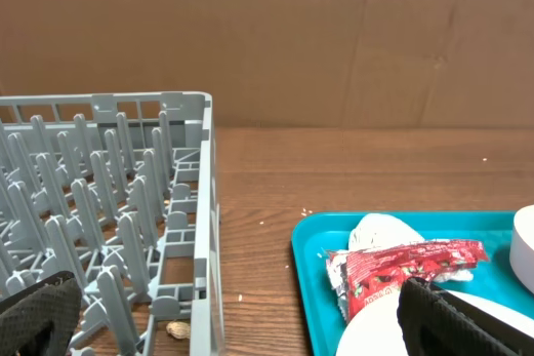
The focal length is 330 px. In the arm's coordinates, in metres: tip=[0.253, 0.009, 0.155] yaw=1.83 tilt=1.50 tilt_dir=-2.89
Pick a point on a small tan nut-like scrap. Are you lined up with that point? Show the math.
Small tan nut-like scrap: pixel (176, 326)
Spot straight below the gripper: below the picture
Offset right in the picture ≈ -0.046 m
Offset up in the picture ≈ 0.093 m
Picture right, in the arm's axes = (cos(yaw), sin(yaw)) = (cos(1.83), sin(1.83)) = (-0.256, 0.967)
Picture up, in the arm's axes = (-sin(yaw), cos(yaw)) = (-0.967, -0.256)
Move = offset right × picture right + offset up × picture up = -0.046 × (-0.256, 0.967) + 0.093 × (-0.967, -0.256) = (-0.078, -0.068) m
New position = tip + move = (0.253, 0.009) + (-0.078, -0.068) = (0.175, -0.059) m
Length of the move = √((-0.078)² + (-0.068)²) = 0.103 m
Lined up (within 0.02 m)? 0.103 ≥ 0.02, so no
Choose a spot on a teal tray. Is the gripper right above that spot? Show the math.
Teal tray: pixel (320, 234)
Spot straight below the gripper: below the picture
Offset right in the picture ≈ 0.088 m
Offset up in the picture ≈ 0.212 m
Picture right, in the arm's axes = (cos(yaw), sin(yaw)) = (cos(1.83), sin(1.83)) = (-0.256, 0.967)
Picture up, in the arm's axes = (-sin(yaw), cos(yaw)) = (-0.967, -0.256)
Move = offset right × picture right + offset up × picture up = 0.088 × (-0.256, 0.967) + 0.212 × (-0.967, -0.256) = (-0.228, 0.031) m
New position = tip + move = (0.253, 0.009) + (-0.228, 0.031) = (0.025, 0.040) m
Length of the move = √((-0.228)² + 0.031²) = 0.230 m
Lined up (within 0.02 m)? 0.230 ≥ 0.02, so no
